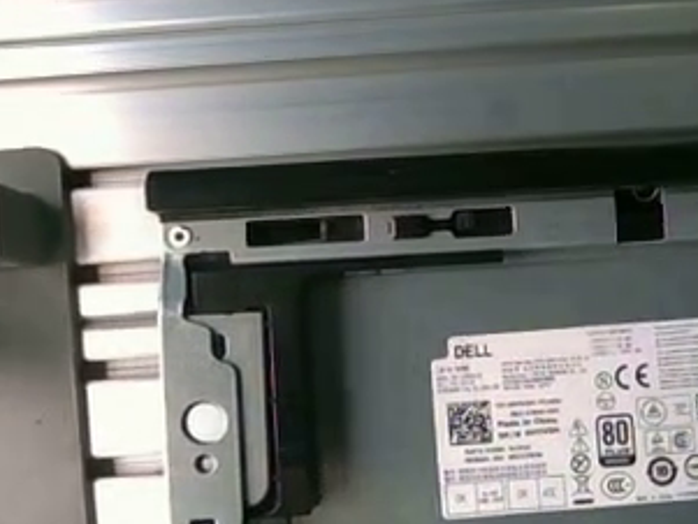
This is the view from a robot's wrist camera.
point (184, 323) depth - 20.7 centimeters
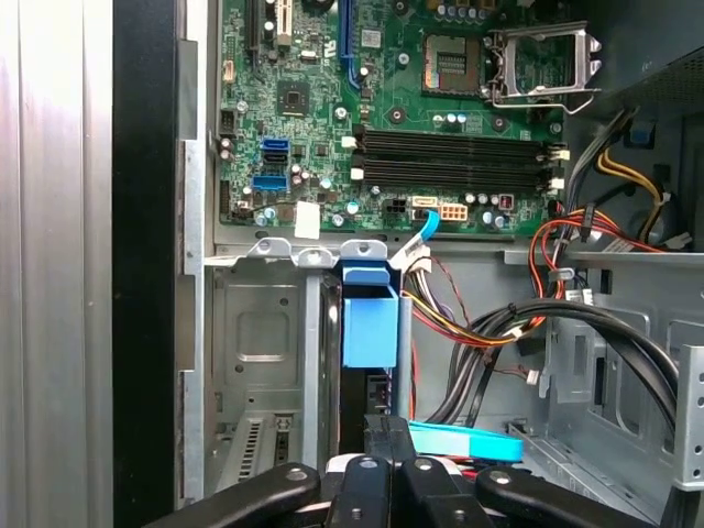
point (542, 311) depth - 27.0 centimeters
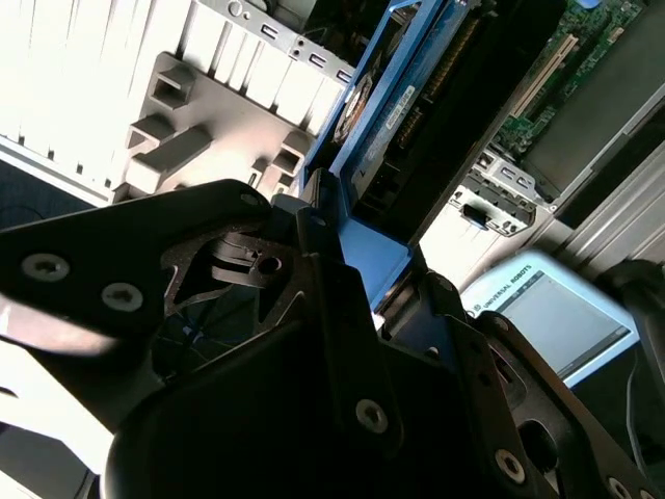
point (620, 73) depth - 34.7 centimeters
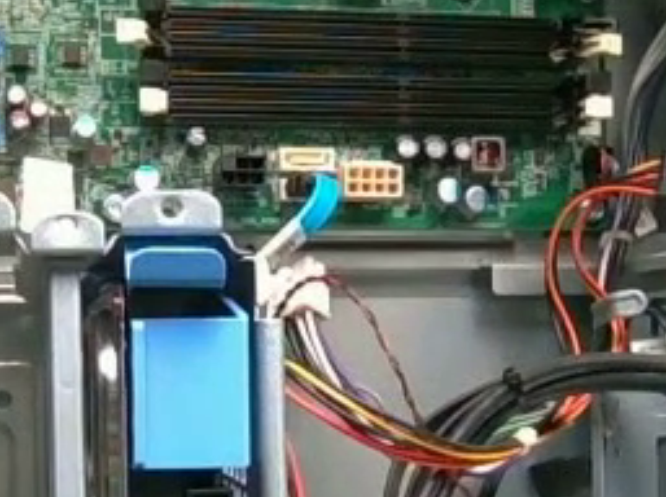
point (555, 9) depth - 36.7 centimeters
